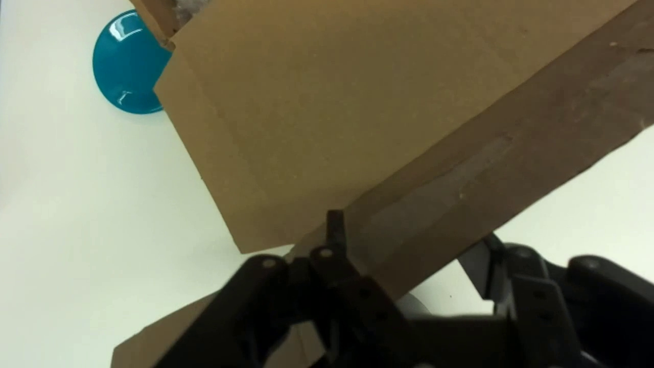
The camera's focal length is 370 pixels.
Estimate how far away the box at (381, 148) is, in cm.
18.7
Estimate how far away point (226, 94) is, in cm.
23.2
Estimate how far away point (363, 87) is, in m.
0.208
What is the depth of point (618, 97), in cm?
13.5
